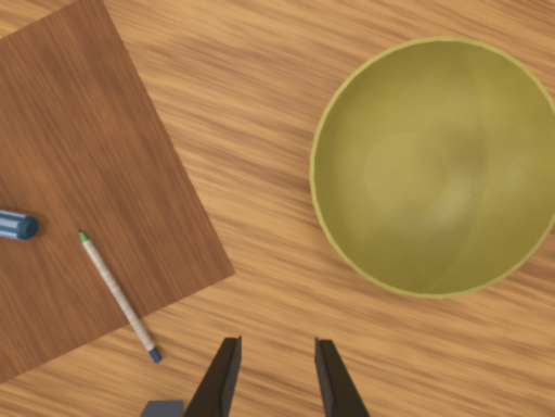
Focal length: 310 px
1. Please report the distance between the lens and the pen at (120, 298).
About 27.4cm from the camera.
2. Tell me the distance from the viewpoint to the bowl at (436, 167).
About 27.2cm.
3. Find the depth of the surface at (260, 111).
Roughly 27.1cm.
